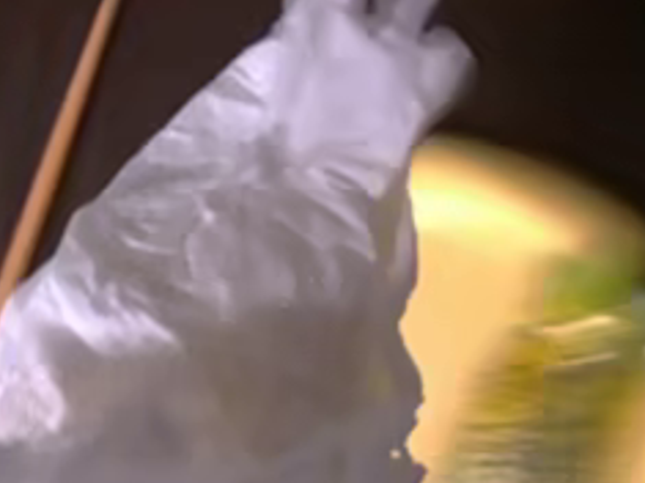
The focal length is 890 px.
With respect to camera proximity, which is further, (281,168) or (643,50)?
(643,50)

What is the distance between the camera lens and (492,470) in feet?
0.738

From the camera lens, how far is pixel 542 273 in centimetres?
22.0

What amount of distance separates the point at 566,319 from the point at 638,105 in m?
0.057

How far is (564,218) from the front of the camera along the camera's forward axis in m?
0.219

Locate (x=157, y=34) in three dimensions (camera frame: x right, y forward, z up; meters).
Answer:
(-0.051, 0.278, 0.063)

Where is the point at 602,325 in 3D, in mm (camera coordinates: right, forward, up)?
(66, 213, -20)

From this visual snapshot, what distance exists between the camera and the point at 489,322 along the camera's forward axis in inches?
9.03

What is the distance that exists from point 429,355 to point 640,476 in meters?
0.059

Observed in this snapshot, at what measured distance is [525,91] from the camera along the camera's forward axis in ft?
0.787

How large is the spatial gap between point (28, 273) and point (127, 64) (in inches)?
2.87

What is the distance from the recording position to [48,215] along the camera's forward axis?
0.926 feet

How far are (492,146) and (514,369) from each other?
0.192ft

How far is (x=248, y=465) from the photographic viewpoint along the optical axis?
0.276 feet

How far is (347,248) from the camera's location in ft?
0.317

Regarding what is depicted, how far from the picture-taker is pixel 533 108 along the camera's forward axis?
238mm

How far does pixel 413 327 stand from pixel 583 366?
0.044 meters

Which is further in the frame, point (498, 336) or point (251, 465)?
point (498, 336)

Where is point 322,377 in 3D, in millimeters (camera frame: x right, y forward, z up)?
(0, 90, -14)

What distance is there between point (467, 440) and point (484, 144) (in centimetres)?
7.8
